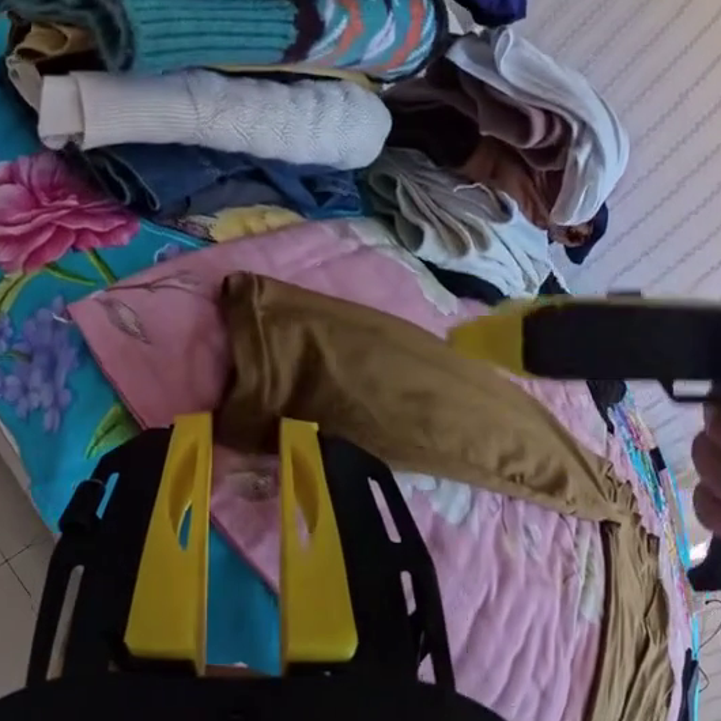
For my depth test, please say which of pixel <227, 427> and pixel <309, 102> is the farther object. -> pixel <309, 102>
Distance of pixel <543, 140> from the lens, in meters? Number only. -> 0.321
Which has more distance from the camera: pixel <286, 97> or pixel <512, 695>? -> pixel <286, 97>
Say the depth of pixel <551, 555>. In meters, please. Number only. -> 0.294
